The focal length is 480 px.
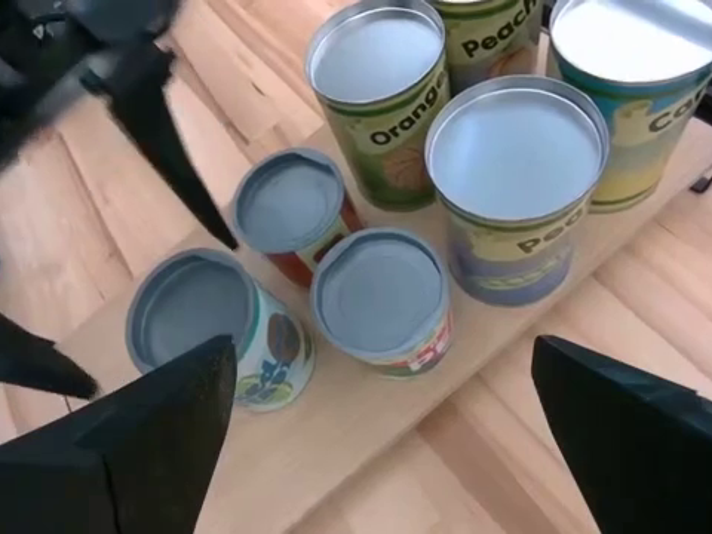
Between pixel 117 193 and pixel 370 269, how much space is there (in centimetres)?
31.5

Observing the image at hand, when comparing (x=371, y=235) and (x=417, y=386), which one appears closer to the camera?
(x=371, y=235)

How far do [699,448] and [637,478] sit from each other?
0.59 inches

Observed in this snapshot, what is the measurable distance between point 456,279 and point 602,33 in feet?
0.442

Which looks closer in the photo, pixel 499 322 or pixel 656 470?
pixel 656 470

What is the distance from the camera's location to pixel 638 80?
187 millimetres

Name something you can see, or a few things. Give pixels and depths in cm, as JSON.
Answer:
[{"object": "shelf", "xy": [365, 430], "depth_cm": 25.5}, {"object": "cans", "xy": [515, 177], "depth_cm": 18.7}]

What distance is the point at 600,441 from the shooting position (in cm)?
8.4

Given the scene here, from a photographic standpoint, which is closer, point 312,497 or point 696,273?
point 312,497

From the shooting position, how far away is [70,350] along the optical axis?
0.325 m

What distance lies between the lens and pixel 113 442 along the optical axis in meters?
0.060

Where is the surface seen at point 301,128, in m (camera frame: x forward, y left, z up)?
(0.412, 0.047, 0.119)

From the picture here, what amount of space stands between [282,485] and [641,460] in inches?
8.51

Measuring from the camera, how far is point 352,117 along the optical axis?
9.03 inches

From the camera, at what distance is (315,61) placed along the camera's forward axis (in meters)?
0.236

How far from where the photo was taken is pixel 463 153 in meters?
0.196

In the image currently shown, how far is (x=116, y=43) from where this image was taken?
0.147 metres

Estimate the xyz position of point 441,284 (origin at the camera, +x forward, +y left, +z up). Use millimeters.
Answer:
(219, -38, -8)
